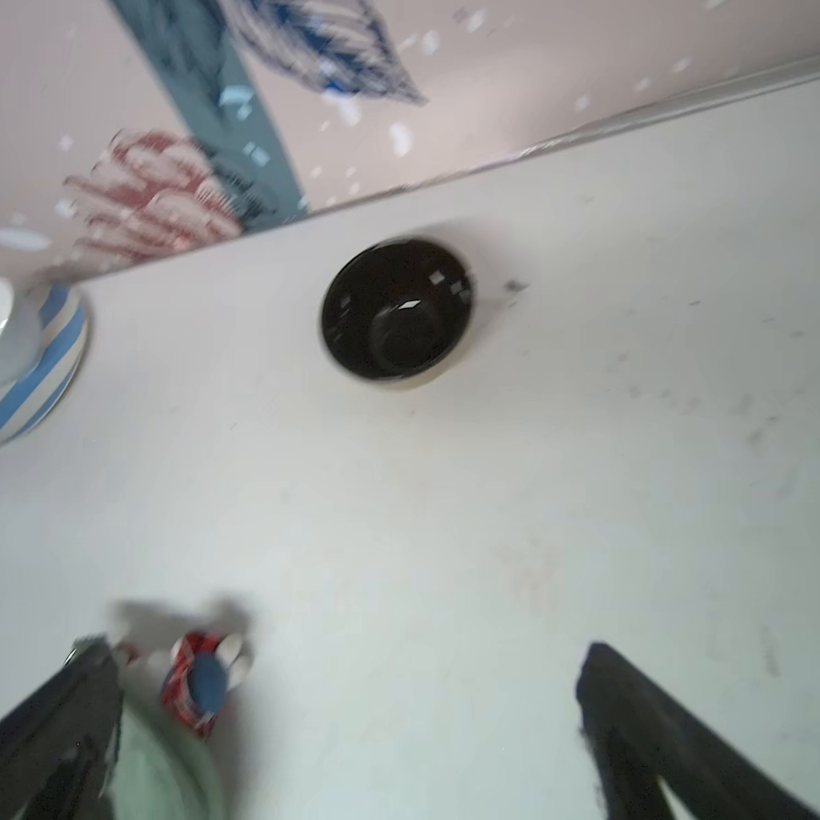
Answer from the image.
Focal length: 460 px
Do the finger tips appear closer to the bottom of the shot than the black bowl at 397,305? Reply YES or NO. YES
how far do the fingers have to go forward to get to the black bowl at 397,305 29.5 centimetres
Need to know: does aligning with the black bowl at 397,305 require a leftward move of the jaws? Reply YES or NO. NO
